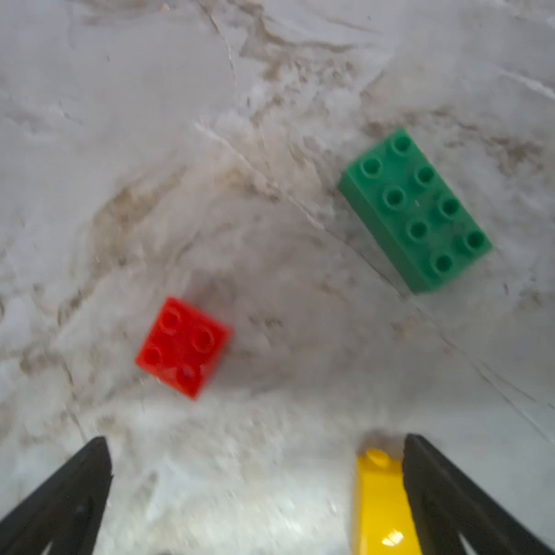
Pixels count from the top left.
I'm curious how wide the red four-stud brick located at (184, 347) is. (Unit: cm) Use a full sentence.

The true width of the red four-stud brick located at (184, 347) is 3.3 centimeters.

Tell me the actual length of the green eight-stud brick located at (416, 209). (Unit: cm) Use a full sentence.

Measured end to end, the green eight-stud brick located at (416, 209) is approximately 6.2 centimeters.

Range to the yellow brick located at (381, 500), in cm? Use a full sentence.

The yellow brick located at (381, 500) sits 12.7 centimeters from the camera.

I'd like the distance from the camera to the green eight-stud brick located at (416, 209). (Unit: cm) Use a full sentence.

The distance from the camera to the green eight-stud brick located at (416, 209) is 13.5 centimeters.

